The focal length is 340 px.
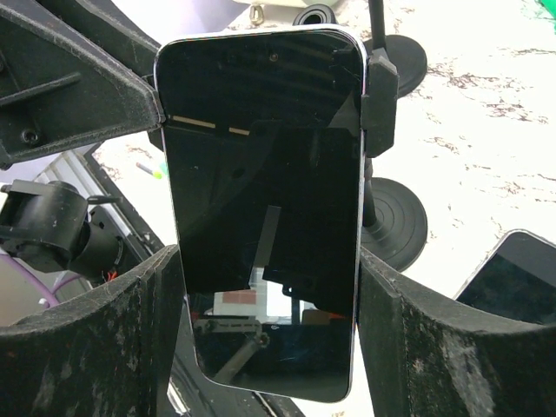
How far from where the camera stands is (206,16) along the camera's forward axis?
0.664 m

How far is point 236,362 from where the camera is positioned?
145 mm

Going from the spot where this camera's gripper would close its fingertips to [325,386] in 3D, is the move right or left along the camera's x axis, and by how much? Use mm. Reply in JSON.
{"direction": "right", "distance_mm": 24}

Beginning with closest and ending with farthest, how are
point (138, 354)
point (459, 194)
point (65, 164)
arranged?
1. point (138, 354)
2. point (459, 194)
3. point (65, 164)

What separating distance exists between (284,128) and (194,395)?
332 millimetres

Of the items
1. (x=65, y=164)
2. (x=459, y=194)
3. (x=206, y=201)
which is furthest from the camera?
(x=65, y=164)

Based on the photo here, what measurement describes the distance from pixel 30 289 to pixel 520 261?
0.611 meters

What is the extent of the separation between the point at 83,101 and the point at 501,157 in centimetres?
37.5

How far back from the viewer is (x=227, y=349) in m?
0.144

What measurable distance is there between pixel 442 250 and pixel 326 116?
0.899ft

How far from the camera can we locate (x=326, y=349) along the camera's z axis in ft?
0.437

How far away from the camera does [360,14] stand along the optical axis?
528 mm

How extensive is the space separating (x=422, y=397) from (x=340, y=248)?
5.3cm

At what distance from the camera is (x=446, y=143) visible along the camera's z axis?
0.377m

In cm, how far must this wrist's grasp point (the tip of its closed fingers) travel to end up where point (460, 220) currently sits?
26.0

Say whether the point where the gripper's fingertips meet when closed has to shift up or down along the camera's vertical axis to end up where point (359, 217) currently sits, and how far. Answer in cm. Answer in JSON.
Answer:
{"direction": "up", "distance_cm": 1.7}

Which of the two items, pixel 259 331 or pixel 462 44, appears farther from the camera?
pixel 462 44

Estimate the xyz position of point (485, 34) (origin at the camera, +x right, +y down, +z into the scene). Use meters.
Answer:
(0.261, -0.225, 0.428)

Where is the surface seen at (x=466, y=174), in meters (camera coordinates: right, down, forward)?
(0.194, -0.038, 0.353)

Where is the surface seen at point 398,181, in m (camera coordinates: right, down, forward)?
(0.130, -0.033, 0.376)

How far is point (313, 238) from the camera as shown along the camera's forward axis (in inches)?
4.64

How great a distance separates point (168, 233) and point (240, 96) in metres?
0.381

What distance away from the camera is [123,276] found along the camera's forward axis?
0.107 m

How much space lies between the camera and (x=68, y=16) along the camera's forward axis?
0.143 m

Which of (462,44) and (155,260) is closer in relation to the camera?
(155,260)

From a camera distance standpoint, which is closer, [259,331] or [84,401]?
[84,401]

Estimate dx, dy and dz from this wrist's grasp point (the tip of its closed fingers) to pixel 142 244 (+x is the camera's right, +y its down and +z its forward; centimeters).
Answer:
(-18.2, 2.6, 31.4)
